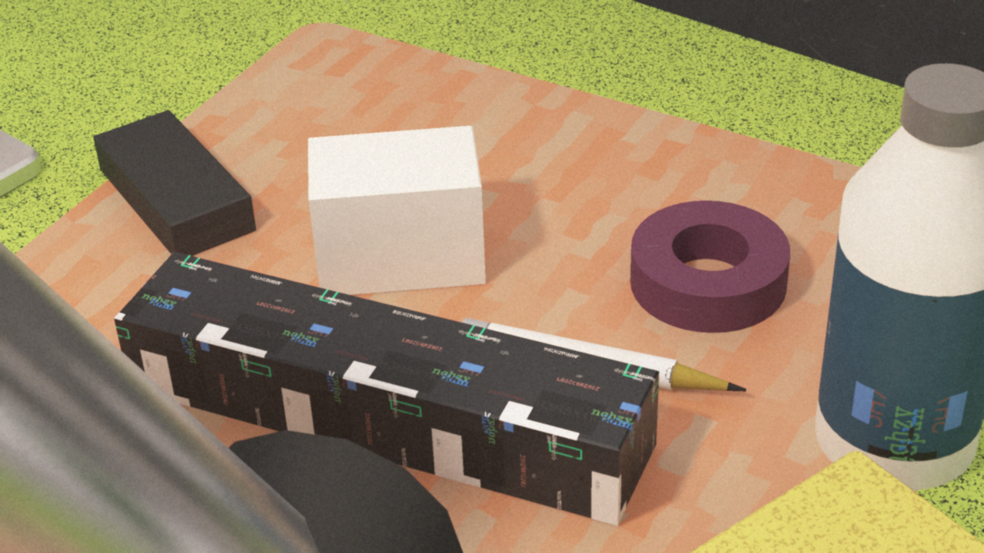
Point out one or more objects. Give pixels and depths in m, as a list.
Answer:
- block (174, 184): 0.745 m
- box (397, 384): 0.610 m

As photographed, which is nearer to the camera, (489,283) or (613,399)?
(613,399)

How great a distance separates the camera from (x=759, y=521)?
56.1 centimetres

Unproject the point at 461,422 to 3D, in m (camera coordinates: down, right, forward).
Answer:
(0.053, -0.011, 0.604)

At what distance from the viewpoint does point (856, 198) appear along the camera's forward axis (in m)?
0.566

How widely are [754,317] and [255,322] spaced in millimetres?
203

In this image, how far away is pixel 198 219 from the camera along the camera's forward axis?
72.8 cm

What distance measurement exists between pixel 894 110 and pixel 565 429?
309mm

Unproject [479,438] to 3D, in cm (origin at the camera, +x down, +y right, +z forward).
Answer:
(5.8, -0.5, 60.5)

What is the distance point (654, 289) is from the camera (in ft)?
2.253

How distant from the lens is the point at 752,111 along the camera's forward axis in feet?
2.671

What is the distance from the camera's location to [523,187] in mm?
771

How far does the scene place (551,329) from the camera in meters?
0.691

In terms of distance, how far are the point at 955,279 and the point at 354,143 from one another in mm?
268

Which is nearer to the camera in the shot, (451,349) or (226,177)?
(451,349)

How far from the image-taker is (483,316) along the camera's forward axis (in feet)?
2.294

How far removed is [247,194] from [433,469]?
177 millimetres
